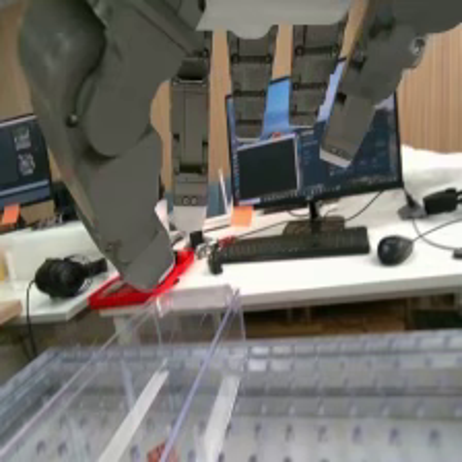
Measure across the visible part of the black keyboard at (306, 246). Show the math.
Physical size ≈ 43.0 cm
Edges: (208, 259), (368, 238)
Size in pixels = √((368 − 208)² + (259 − 238)²) = 161 px
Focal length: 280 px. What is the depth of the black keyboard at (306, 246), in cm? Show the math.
Depth = focal length × physical size / size in pixels = 280 × 43.0 / 161 = 74.8 cm
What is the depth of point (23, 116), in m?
1.41
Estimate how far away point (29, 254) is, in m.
1.19
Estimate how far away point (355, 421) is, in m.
0.22
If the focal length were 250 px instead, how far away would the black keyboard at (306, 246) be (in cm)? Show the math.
Depth = focal length × physical size / size in pixels = 250 × 43.0 / 161 = 66.8 cm
